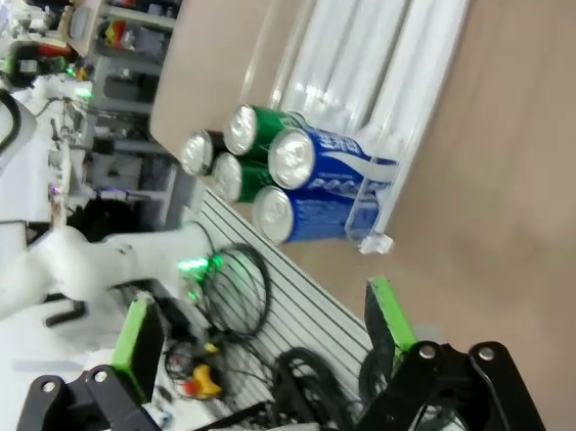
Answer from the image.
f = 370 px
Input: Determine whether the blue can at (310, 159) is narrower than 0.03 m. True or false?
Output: False
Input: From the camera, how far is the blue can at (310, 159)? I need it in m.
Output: 0.296 m
